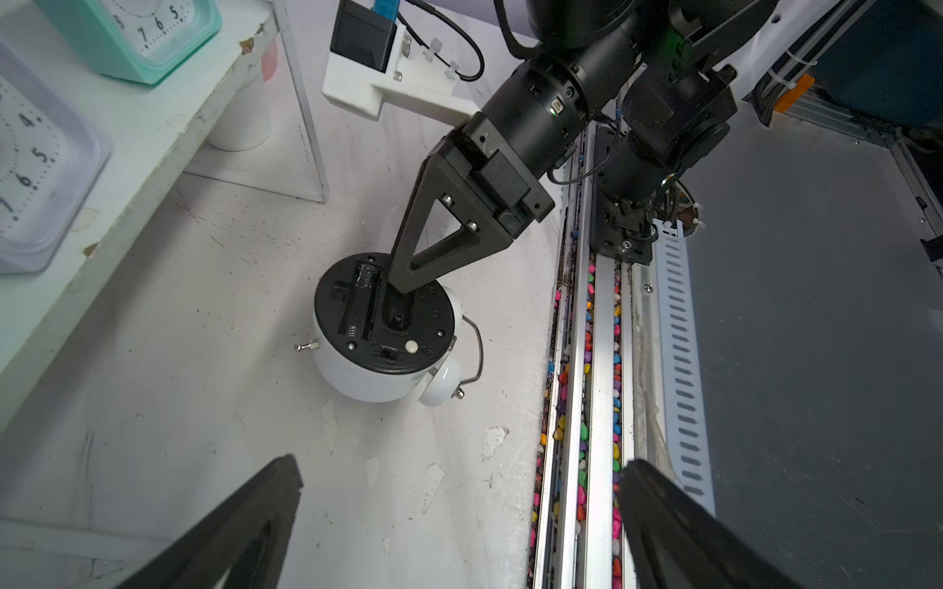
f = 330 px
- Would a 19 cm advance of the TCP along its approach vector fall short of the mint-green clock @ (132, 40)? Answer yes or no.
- No.
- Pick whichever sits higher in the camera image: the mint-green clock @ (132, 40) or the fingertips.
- The mint-green clock @ (132, 40) is higher in the camera image.
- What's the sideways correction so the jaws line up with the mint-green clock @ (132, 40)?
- Roughly 149 mm to the left.
